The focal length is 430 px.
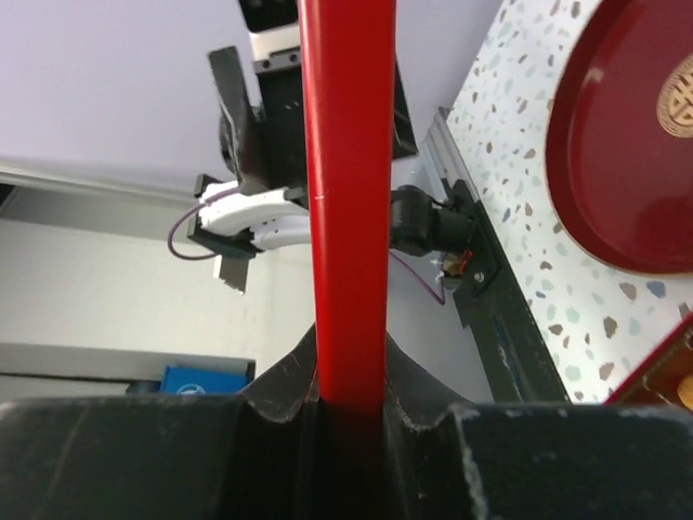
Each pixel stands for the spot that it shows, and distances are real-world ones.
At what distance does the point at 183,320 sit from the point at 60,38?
2062 millimetres

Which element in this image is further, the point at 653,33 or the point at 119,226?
the point at 119,226

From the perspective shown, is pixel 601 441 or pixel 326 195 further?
pixel 326 195

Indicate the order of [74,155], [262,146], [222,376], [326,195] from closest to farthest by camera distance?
[326,195] → [262,146] → [74,155] → [222,376]

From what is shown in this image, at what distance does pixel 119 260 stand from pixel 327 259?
2.951 m

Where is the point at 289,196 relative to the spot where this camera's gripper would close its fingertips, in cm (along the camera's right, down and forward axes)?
(-6.9, -9.3, 31.1)

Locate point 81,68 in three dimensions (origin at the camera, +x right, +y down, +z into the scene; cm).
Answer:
(-43.7, -31.6, 67.3)

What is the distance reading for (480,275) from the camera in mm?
595

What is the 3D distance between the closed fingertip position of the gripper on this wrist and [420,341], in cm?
63.3

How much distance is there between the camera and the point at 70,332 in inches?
90.39

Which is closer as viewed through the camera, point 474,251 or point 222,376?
point 474,251

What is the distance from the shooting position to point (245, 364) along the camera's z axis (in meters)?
2.494

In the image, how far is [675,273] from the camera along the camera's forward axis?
31.3cm

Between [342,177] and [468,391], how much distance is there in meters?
0.587

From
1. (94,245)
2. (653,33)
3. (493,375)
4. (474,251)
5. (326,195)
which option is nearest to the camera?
(326,195)

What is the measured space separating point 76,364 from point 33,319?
1.091ft

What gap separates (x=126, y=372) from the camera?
8.017ft

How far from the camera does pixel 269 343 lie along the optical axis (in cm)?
256.1

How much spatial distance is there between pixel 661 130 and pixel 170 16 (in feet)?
2.147

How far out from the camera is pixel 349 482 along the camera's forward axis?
0.091 m

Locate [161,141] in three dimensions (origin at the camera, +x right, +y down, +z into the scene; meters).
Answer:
(-0.363, -0.235, 0.795)

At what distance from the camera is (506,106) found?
59.8cm

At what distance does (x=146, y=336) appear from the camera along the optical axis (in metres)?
2.387

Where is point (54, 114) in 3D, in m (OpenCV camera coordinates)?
(-0.521, -0.264, 0.730)

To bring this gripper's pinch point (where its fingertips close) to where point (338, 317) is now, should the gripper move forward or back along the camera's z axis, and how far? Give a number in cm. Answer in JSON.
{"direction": "back", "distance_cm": 7.8}

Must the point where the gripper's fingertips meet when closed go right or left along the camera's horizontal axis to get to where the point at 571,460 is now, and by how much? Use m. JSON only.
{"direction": "right", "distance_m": 0.017}

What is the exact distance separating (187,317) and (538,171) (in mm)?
2379
